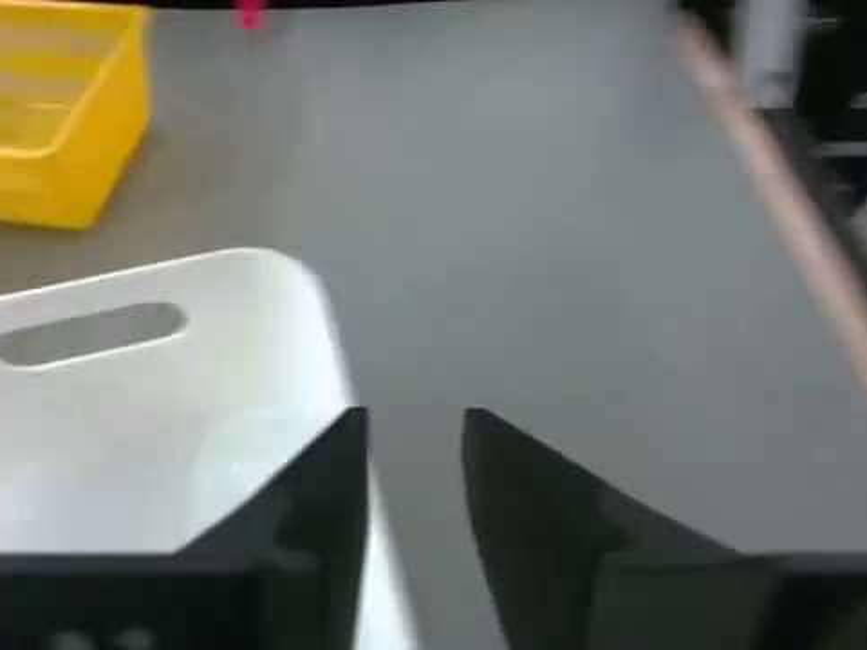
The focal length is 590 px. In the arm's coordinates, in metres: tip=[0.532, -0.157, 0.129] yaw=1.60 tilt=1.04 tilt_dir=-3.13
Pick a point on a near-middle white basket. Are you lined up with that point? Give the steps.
Near-middle white basket: pixel (71, 450)
Going straight down, the gripper lands at: (389, 590)
Offset right in the image: about -0.114 m
Offset up in the image: about 0.044 m
Image right, in the arm's axes = (cos(yaw), sin(yaw)) = (cos(1.60), sin(1.60)) = (-0.029, 1.000)
Image up, in the arm's axes = (-sin(yaw), cos(yaw)) = (-1.000, -0.029)
Move = offset right * image right + offset up * image up = -0.114 * (-0.029, 1.000) + 0.044 * (-1.000, -0.029) = (-0.041, -0.115) m
Goal = tip + move = (0.532, -0.157) + (-0.041, -0.115) = (0.491, -0.272) m
Length of the move = sqrt((-0.041)^2 + (-0.115)^2) = 0.122 m
Lined up (within 0.02 m)? 0.122 >= 0.02, so no
